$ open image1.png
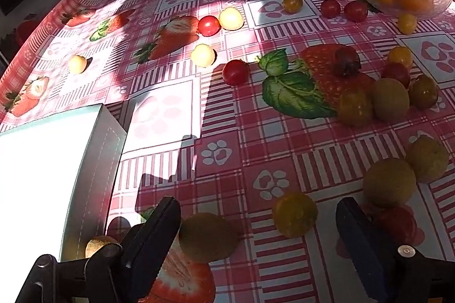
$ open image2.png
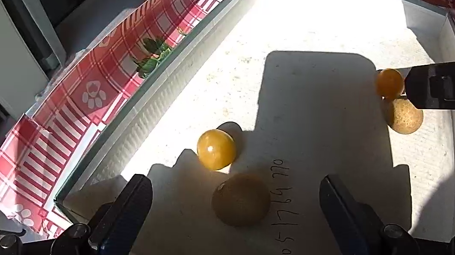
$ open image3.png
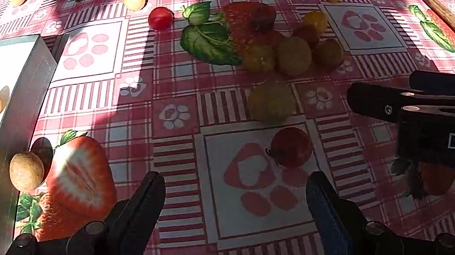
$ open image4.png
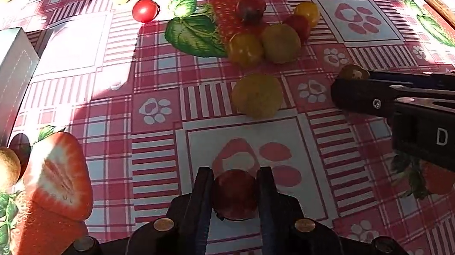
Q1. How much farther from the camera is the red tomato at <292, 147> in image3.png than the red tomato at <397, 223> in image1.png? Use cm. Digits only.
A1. 4.2

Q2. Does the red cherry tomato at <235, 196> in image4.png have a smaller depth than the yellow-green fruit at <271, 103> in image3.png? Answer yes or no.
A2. yes

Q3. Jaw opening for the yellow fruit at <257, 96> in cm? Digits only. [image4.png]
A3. 2.8

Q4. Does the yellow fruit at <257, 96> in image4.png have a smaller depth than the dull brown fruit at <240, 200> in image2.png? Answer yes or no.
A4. no

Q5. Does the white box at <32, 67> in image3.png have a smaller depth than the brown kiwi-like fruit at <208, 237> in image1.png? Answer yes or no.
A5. no

